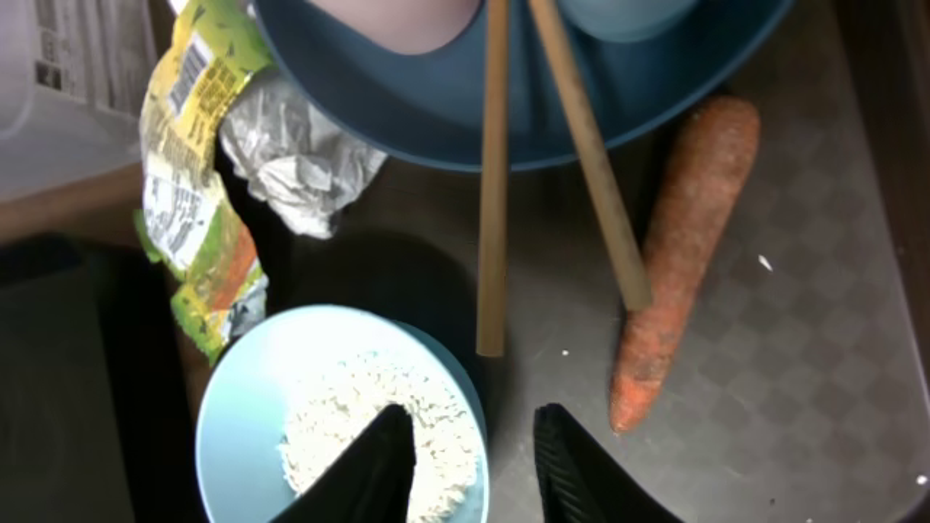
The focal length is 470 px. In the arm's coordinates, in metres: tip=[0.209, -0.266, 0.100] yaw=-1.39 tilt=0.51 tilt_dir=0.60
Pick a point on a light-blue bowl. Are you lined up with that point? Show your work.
Light-blue bowl: pixel (311, 336)
Spot straight below the gripper: (522, 345)
Error right in the image ~ -0.086 m
Error up in the image ~ 0.003 m
Image right, in the arm's axes = (cos(yaw), sin(yaw)) = (cos(-1.39), sin(-1.39)) = (0.180, -0.984)
Image up, in the arm's axes = (-sin(yaw), cos(yaw)) = (0.984, 0.180)
Move = error right * image right + error up * image up = -0.086 * (0.180, -0.984) + 0.003 * (0.984, 0.180) = (-0.013, 0.085) m
Goal = tip + move = (0.209, -0.266) + (-0.013, 0.085) = (0.196, -0.181) m
Length of the move = sqrt((-0.013)**2 + 0.085**2) = 0.086 m
Lined up (within 0.02 m)? 0.086 >= 0.02, so no
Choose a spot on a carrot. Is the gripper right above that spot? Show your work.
Carrot: pixel (712, 160)
Spot straight below the gripper: (522, 345)
Error right in the image ~ 0.066 m
Error up in the image ~ 0.069 m
Image right, in the arm's axes = (cos(yaw), sin(yaw)) = (cos(-1.39), sin(-1.39)) = (0.180, -0.984)
Image up, in the arm's axes = (-sin(yaw), cos(yaw)) = (0.984, 0.180)
Move = error right * image right + error up * image up = 0.066 * (0.180, -0.984) + 0.069 * (0.984, 0.180) = (0.080, -0.053) m
Goal = tip + move = (0.209, -0.266) + (0.080, -0.053) = (0.289, -0.319) m
Length of the move = sqrt(0.080**2 + (-0.053)**2) = 0.096 m
Lined up (within 0.02 m)? 0.096 >= 0.02, so no
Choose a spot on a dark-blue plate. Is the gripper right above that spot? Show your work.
Dark-blue plate: pixel (404, 100)
Spot straight below the gripper: (522, 345)
Error right in the image ~ -0.051 m
Error up in the image ~ 0.104 m
Image right, in the arm's axes = (cos(yaw), sin(yaw)) = (cos(-1.39), sin(-1.39)) = (0.180, -0.984)
Image up, in the arm's axes = (-sin(yaw), cos(yaw)) = (0.984, 0.180)
Move = error right * image right + error up * image up = -0.051 * (0.180, -0.984) + 0.104 * (0.984, 0.180) = (0.093, 0.069) m
Goal = tip + move = (0.209, -0.266) + (0.093, 0.069) = (0.302, -0.197) m
Length of the move = sqrt(0.093**2 + 0.069**2) = 0.116 m
Lined up (within 0.02 m)? 0.116 >= 0.02, so no
